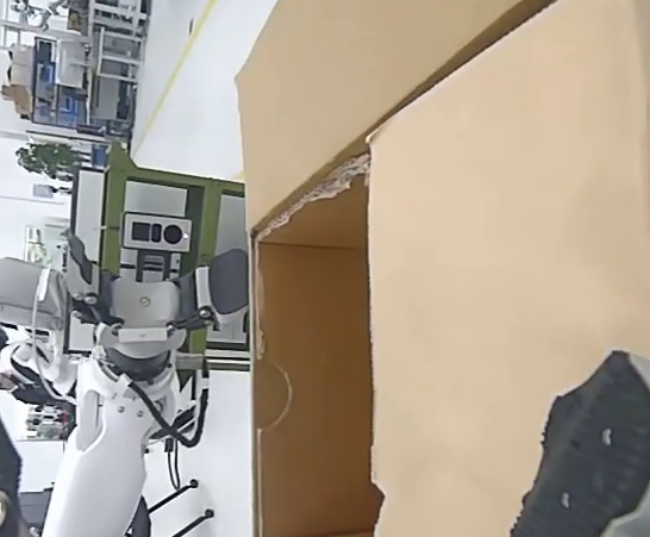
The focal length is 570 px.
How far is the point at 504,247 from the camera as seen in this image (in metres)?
0.18

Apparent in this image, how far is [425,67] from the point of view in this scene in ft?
0.73

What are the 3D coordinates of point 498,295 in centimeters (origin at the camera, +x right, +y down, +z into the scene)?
(5.3, 0.9, 18.0)

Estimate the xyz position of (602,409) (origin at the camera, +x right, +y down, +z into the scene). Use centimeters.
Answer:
(4.3, 2.2, 8.7)

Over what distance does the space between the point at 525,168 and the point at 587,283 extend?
0.04m

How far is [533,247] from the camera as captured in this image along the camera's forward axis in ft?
0.56

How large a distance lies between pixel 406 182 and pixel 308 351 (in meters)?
0.24

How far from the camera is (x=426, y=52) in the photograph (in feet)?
0.73

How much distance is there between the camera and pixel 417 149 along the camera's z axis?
222mm

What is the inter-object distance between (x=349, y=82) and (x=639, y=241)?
0.17 m

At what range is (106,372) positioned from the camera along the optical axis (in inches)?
18.82

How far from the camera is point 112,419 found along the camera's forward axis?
0.48 m

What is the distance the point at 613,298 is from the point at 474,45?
103mm

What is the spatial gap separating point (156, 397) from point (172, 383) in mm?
18

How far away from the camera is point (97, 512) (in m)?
0.47

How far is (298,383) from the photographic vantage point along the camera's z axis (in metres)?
0.43

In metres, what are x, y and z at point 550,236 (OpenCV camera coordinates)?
(0.063, -0.009, 0.166)

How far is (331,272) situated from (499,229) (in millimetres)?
277
